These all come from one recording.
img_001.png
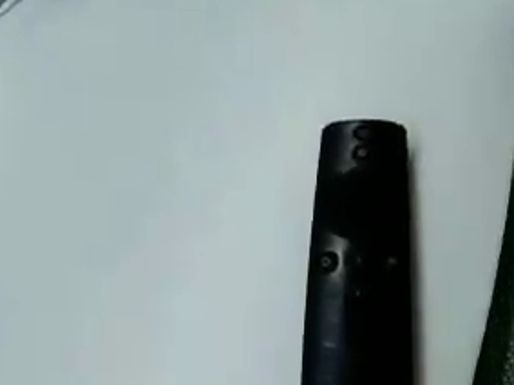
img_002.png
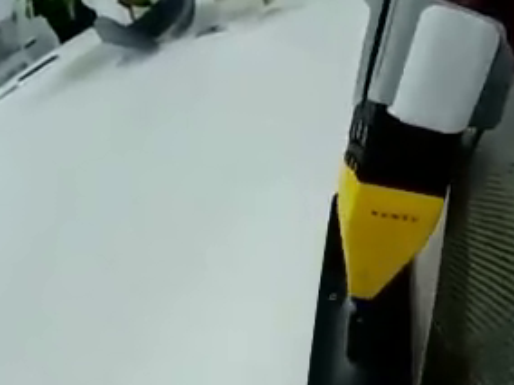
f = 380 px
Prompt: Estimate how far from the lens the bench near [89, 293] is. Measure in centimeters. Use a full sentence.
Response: From the lens, the bench near [89, 293] is about 20.2 cm away.

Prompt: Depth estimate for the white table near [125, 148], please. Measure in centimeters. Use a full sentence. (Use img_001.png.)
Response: From the lens, the white table near [125, 148] is about 22.8 cm away.

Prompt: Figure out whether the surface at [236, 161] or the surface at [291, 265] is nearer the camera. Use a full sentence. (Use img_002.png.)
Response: Comparing the surface at [291, 265] with the surface at [236, 161], the nearer to the camera is the surface at [291, 265].

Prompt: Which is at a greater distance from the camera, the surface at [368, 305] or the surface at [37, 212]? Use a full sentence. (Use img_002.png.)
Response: Of the surface at [368, 305] and the surface at [37, 212], the camera is farther from the surface at [37, 212].

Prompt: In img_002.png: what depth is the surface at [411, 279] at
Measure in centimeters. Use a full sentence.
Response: The camera's distance to the surface at [411, 279] comes out to 15.9 cm.

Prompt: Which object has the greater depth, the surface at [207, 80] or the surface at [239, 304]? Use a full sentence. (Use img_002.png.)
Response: Of the two, the surface at [207, 80] and the surface at [239, 304], the farther is the surface at [207, 80].

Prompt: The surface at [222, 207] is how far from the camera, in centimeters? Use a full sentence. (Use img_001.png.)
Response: The surface at [222, 207] has a depth from the camera of 18.2 cm.

